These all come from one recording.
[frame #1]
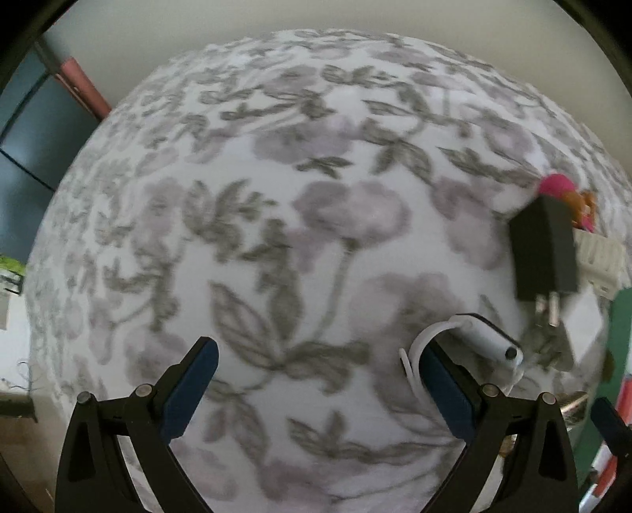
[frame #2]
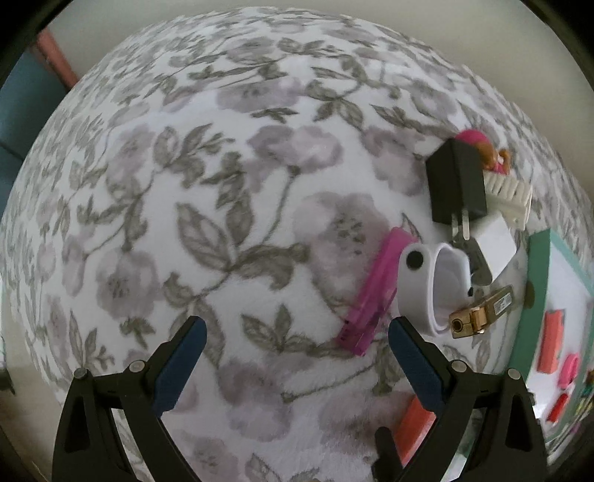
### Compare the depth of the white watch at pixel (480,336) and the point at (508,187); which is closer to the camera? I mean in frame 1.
the white watch at pixel (480,336)

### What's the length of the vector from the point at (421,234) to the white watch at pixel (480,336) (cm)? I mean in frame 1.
6.3 centimeters

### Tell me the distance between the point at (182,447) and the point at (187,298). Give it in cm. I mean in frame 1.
10.2 centimeters

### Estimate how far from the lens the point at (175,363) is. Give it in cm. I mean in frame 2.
7.4 centimeters

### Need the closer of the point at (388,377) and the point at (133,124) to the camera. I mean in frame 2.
the point at (388,377)

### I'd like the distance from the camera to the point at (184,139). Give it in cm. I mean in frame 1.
18.9 centimeters

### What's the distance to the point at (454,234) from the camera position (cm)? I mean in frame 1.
12.1 centimeters

